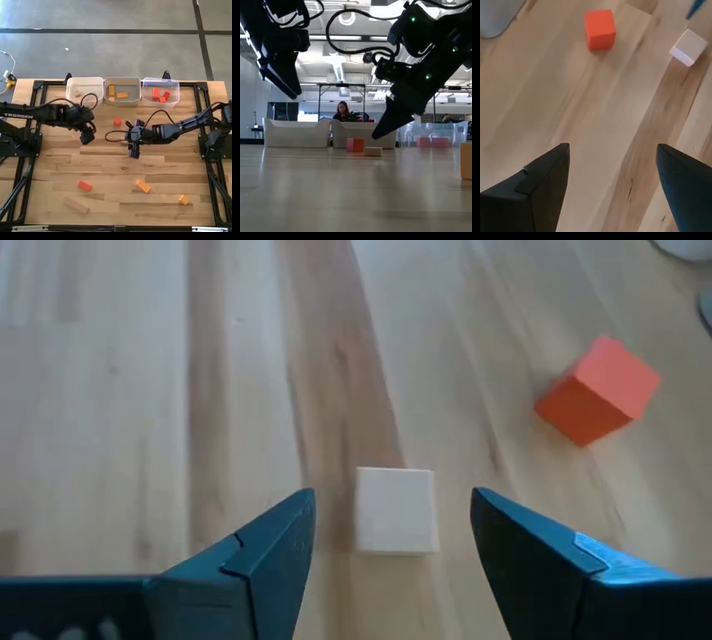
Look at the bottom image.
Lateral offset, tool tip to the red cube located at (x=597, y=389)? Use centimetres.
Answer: 8.3 centimetres right to line up with the red cube located at (x=597, y=389).
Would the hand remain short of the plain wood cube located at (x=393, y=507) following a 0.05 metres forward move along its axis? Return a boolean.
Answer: False
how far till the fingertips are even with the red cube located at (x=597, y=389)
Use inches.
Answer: Approx. 1.8 inches.
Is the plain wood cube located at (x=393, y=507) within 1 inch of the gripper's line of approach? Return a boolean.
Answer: True
